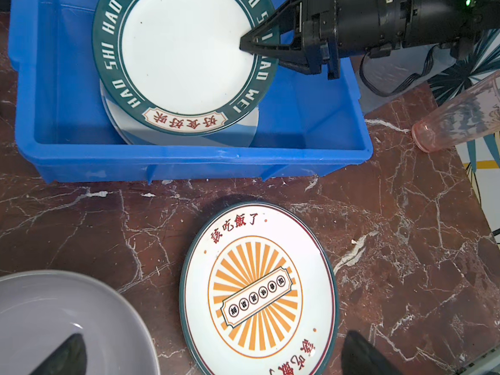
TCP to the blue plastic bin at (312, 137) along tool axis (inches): 13.5
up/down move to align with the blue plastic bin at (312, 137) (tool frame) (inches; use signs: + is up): -1.9
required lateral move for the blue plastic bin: right
